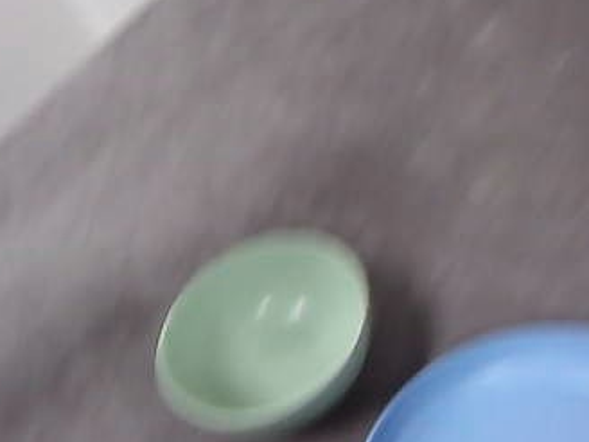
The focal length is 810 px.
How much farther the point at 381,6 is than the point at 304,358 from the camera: 23 cm.
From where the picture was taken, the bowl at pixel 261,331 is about 53 cm away.
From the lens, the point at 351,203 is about 59 cm away.
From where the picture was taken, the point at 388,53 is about 69 cm away.
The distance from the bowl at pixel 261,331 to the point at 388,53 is 28 cm.
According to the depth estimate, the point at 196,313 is 54 cm from the camera.
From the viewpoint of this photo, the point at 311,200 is 61 cm away.
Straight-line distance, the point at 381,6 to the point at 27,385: 44 cm.
